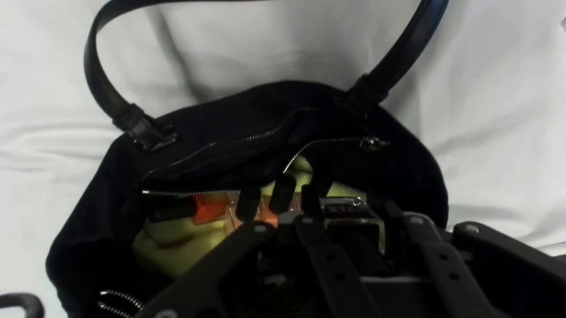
<question>Which is closer to where the photo was taken from, the surface at (22,46) or the surface at (112,180)?</question>
<answer>Between the surface at (22,46) and the surface at (112,180), the one closer to the camera is the surface at (112,180).</answer>
<question>Please identify which of the surface at (522,76) and the surface at (136,173) is nearest the camera.</question>
<answer>From the camera's viewpoint, the closer of the surface at (522,76) and the surface at (136,173) is the surface at (136,173).</answer>
<question>I'd like the distance from the camera to the surface at (70,117). Roughly is fine.</question>
<answer>The surface at (70,117) has a depth from the camera of 12 inches.</answer>
<question>In this picture, how far from the camera is the surface at (10,122)? Roughly is fine.</question>
<answer>The surface at (10,122) sits 12 inches from the camera.</answer>
<question>Say the depth of the surface at (370,78). Roughly is fine.</question>
<answer>From the look of it, the surface at (370,78) is 7 inches from the camera.</answer>
<question>How far off is the surface at (70,117) from the surface at (136,173)? Roughly is fine.</question>
<answer>The distance of the surface at (136,173) from the surface at (70,117) is about 6 inches.</answer>
<question>I want to know how far the surface at (10,122) is from the surface at (522,76). Roughly is fine.</question>
<answer>Going straight from the surface at (10,122) to the surface at (522,76) covers 18 inches.</answer>
<question>Quick check: how far is the surface at (370,78) from the surface at (112,180)? Roughly is fine.</question>
<answer>The actual distance between the surface at (370,78) and the surface at (112,180) is close to 7 inches.</answer>
